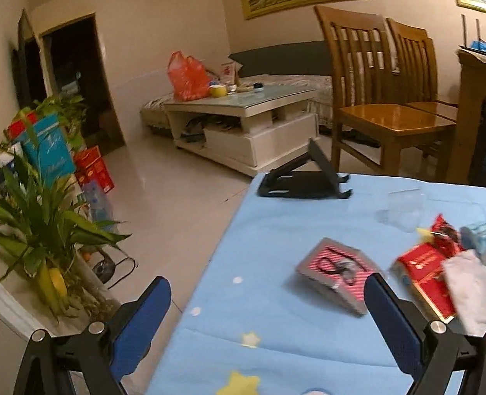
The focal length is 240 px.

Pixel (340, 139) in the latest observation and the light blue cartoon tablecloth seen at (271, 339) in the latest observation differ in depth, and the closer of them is the light blue cartoon tablecloth seen at (271, 339) in the latest observation.
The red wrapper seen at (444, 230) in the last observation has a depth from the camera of 20 cm.
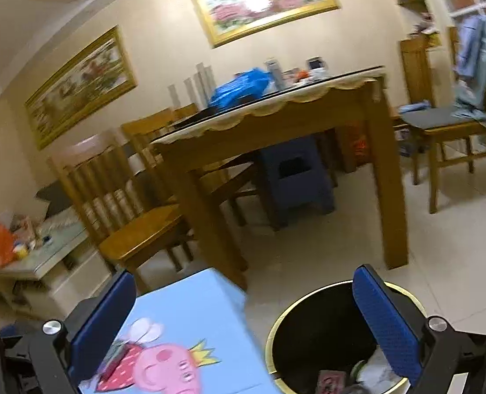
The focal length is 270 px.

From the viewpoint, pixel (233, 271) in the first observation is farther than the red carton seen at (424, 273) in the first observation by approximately 9 cm.
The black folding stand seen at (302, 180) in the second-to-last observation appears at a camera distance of 38 cm.
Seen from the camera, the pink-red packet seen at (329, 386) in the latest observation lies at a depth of 40 cm.
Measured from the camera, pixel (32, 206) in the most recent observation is 279 cm away.
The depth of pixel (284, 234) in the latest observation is 152 cm.
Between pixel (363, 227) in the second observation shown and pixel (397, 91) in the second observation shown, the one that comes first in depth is pixel (363, 227) in the second observation shown.
